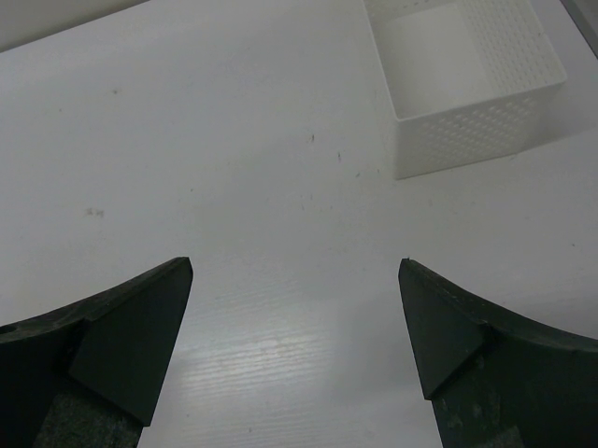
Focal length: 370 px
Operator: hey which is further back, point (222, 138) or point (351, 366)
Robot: point (222, 138)
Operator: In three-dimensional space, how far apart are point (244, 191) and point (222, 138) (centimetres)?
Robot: 7
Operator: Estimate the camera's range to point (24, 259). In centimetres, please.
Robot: 41
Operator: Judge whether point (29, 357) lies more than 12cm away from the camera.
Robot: No
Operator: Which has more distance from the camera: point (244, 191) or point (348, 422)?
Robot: point (244, 191)
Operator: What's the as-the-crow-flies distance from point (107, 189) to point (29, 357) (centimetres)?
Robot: 40
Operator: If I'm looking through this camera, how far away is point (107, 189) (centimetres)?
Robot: 42
